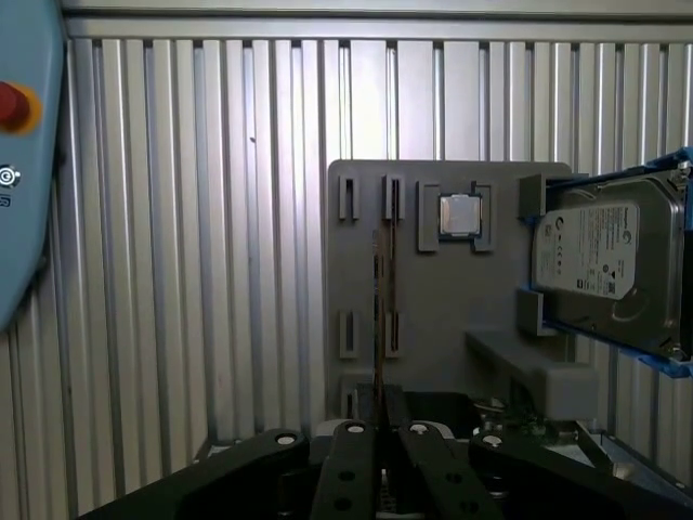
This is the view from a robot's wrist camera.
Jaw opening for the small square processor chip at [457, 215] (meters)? 0.034 meters or so.
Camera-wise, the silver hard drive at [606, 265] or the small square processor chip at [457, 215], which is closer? Pretty sure it's the silver hard drive.
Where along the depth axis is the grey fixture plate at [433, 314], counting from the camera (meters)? I'd estimate 0.358 meters.
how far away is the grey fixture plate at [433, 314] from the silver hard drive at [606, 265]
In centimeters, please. Somewhere around 13.6 centimeters.
